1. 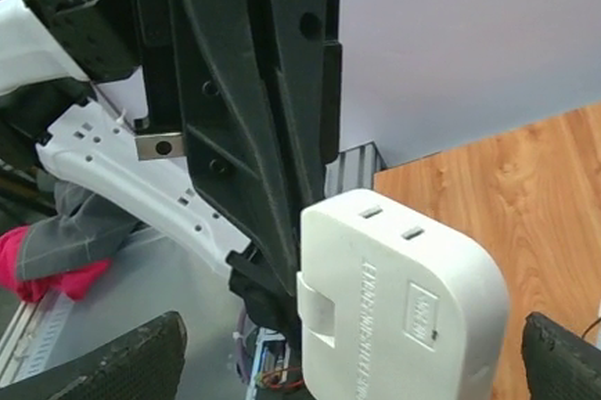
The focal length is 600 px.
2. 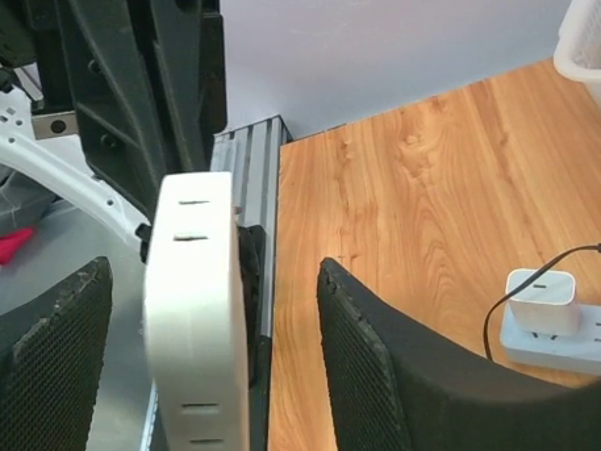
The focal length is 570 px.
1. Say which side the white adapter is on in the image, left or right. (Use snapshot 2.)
Left
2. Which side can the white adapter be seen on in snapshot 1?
Right
